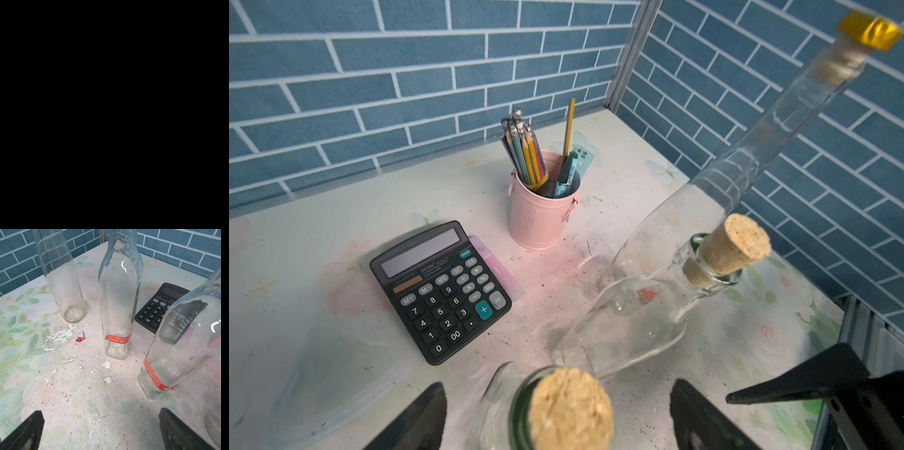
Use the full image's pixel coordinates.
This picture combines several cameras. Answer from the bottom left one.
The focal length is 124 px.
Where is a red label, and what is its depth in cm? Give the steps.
Pixel: (117, 339)
Endpoints: (106, 340), (130, 338)
Size in the image = sqrt((130 - 106)^2 + (340 - 338)^2) = 24 px
Actual size ≈ 4.6 cm
Depth = focal length * actual size / size in the image = 124 * 4.6 / 24 = 23.8 cm
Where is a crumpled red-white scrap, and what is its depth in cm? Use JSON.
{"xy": [79, 338], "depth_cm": 34.8}
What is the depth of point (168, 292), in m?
0.364
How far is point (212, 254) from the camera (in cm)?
41.6
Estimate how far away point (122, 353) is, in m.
0.283
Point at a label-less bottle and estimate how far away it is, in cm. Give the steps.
Pixel: (64, 286)
Endpoints: (45, 278), (75, 269)
Size in the image = sqrt((75 - 45)^2 + (278 - 269)^2) = 31 px
Actual size ≈ 7.0 cm
Depth = focal length * actual size / size in the image = 124 * 7.0 / 31 = 28.0 cm
